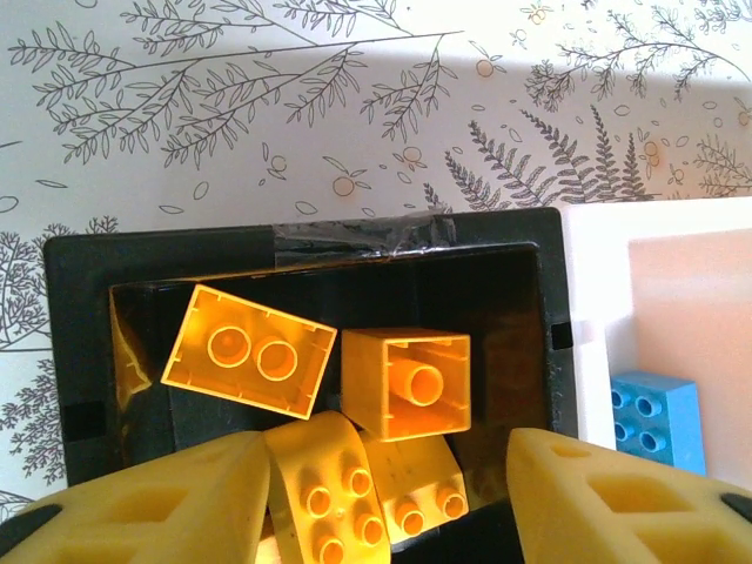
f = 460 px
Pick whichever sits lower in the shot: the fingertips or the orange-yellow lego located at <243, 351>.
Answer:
The fingertips
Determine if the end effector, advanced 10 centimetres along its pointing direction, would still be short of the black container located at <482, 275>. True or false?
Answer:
False
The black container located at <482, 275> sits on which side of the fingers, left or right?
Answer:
Right
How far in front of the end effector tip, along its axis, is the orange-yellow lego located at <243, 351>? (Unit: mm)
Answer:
49 millimetres
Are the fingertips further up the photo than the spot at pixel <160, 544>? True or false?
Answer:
True
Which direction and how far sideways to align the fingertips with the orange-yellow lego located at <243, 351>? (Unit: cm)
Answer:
Left by 4.4 centimetres
